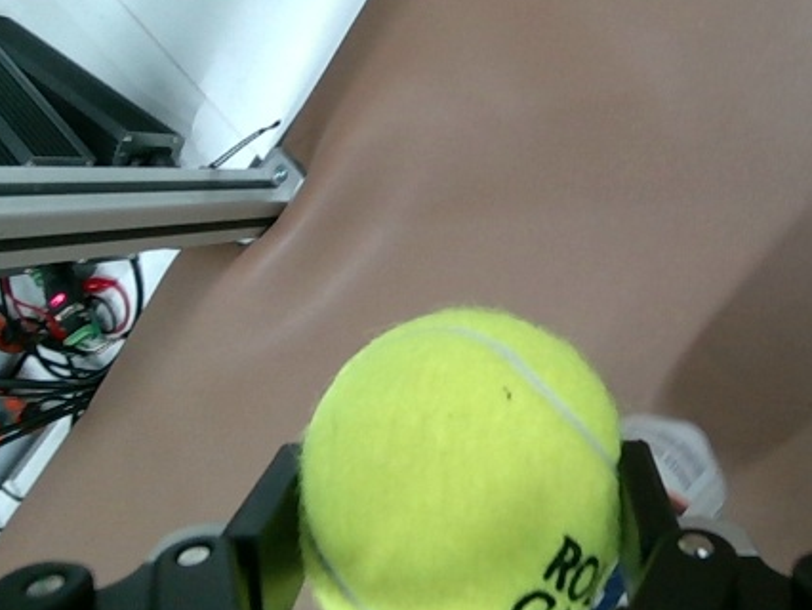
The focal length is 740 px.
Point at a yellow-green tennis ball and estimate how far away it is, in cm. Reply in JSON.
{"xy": [460, 448], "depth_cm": 12.1}
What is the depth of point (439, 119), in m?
0.502
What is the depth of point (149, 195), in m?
0.439
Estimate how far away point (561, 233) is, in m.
0.472
